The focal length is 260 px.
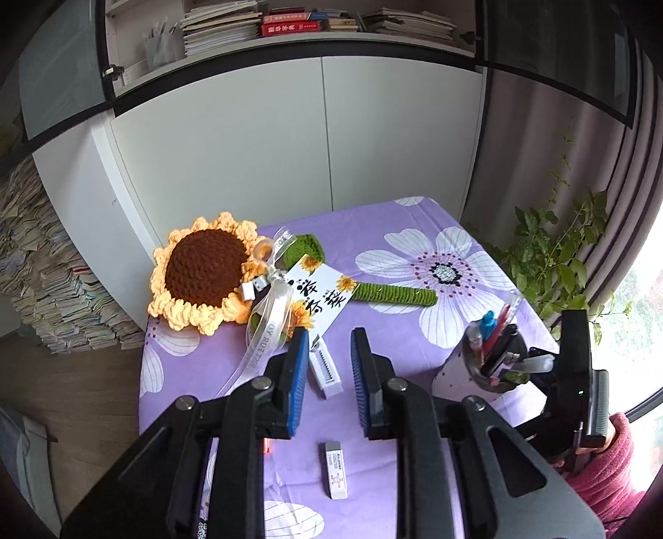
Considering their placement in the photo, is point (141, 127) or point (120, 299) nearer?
point (141, 127)

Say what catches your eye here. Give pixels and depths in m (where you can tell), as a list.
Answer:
- white eraser [335,468]: 0.189 m
- crocheted sunflower [203,273]: 0.298 m
- white toothed strip [325,371]: 0.263 m
- green stem [394,294]: 0.322 m
- potted plant [555,257]
- pen holder [492,365]: 0.154 m

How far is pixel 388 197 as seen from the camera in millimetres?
763

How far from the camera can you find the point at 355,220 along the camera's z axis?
0.47m

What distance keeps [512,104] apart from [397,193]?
0.52 meters

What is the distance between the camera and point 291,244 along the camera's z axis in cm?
36.4

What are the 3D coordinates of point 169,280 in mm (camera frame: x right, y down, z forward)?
(-231, 13, 305)

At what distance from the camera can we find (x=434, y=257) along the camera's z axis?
0.40m

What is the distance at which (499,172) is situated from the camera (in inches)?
27.57

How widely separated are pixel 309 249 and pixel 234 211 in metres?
0.35

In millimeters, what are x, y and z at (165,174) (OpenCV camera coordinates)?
(-409, -235, 494)

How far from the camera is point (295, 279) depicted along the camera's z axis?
0.33m

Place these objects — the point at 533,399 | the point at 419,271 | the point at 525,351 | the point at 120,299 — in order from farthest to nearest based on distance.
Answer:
the point at 120,299
the point at 419,271
the point at 533,399
the point at 525,351

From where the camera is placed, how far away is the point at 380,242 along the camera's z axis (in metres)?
0.42

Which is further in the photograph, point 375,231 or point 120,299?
point 120,299

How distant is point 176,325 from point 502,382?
1.180ft

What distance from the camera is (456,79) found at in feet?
1.70

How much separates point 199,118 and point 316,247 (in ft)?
1.34
